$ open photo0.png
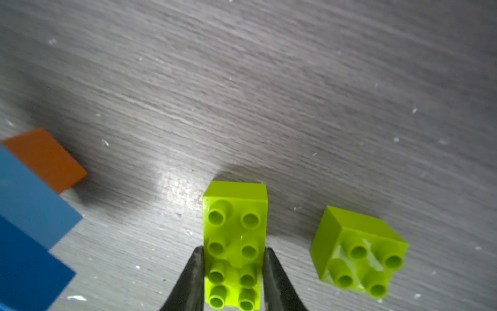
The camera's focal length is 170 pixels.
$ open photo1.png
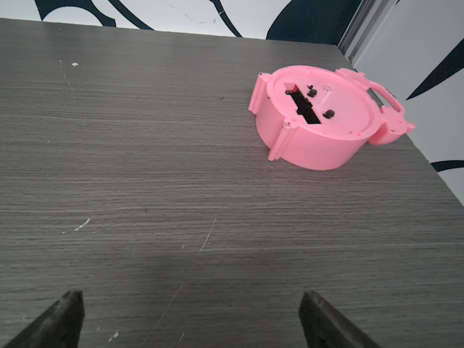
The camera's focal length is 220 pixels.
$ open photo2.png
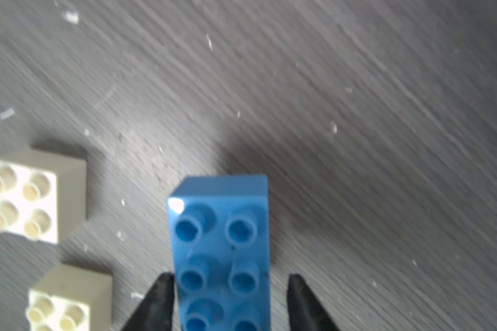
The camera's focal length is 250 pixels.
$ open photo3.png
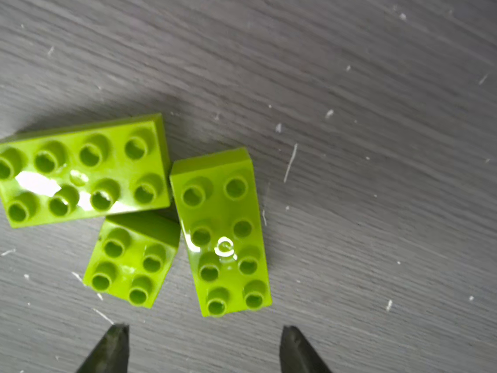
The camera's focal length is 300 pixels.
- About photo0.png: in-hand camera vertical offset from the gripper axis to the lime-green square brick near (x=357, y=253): up 13 mm
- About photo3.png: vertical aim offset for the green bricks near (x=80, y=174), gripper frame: up 38 mm
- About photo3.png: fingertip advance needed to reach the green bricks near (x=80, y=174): 34 mm
